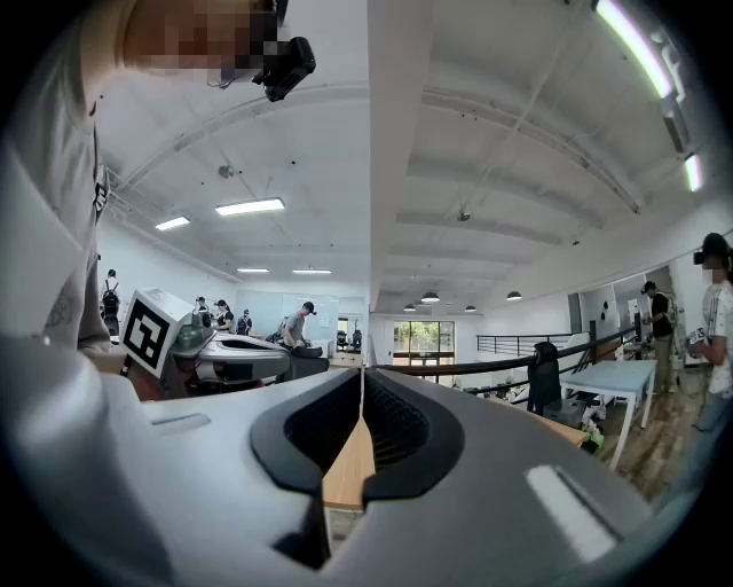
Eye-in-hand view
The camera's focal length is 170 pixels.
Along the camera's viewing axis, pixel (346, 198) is 3.3 metres out.
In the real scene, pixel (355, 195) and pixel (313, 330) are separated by 4.7 metres, point to point.
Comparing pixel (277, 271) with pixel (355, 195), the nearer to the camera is pixel (355, 195).
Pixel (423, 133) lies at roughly 1.8 metres from the camera.
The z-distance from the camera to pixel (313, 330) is 6.0 metres.
